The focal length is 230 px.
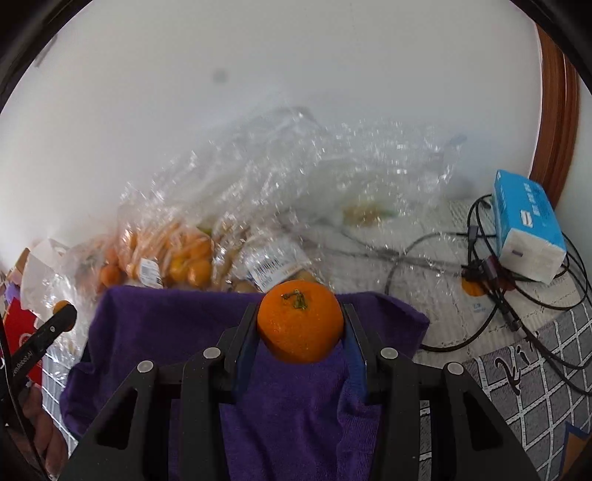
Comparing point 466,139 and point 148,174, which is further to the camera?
point 148,174

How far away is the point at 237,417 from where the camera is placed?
14.3 cm

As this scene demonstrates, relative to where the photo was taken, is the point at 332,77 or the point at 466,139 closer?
the point at 332,77

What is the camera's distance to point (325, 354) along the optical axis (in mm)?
95

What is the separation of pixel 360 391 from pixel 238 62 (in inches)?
11.50

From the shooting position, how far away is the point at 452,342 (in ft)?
0.494

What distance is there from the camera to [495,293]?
0.165m

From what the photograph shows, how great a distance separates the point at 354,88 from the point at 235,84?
13.2 cm

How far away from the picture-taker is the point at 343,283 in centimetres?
20.2

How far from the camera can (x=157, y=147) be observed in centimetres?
24.4

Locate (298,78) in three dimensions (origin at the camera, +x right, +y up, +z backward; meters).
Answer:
(-0.002, 0.188, -0.195)

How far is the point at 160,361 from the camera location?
0.610ft

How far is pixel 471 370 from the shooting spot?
125 millimetres

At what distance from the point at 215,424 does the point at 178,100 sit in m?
0.306

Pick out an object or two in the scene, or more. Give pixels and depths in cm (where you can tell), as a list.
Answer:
- tangerine [300,321]: 9.4 cm
- blue tissue pack [525,222]

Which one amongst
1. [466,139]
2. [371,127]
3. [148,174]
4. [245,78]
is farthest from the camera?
[148,174]

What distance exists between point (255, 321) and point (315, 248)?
120 mm

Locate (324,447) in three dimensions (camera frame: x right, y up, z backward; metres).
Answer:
(0.017, -0.138, -0.116)
